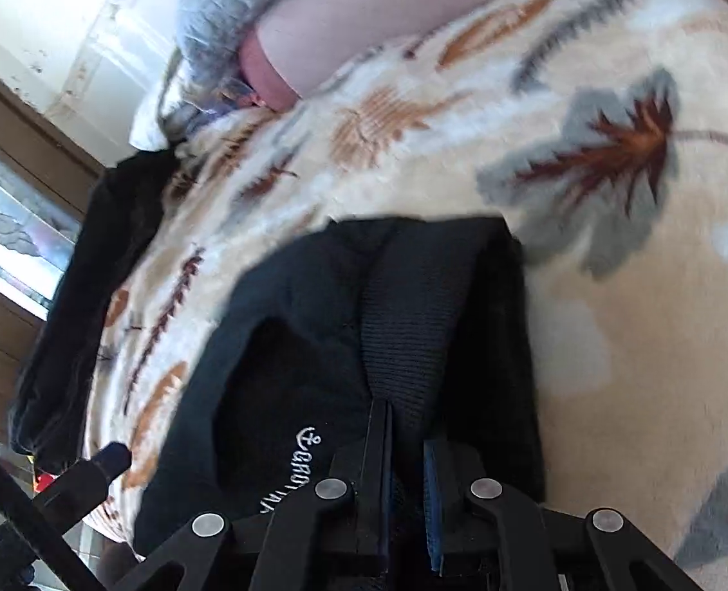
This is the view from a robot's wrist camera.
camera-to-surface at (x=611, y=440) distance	11.2 cm
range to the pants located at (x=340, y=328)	15.4 cm
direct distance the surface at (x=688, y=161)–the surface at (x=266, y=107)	73.3 cm
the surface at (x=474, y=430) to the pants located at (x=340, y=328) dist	6.4 cm
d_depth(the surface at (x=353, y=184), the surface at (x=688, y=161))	18.6 cm
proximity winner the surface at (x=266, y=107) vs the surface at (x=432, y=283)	the surface at (x=432, y=283)
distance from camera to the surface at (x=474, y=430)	12.8 cm
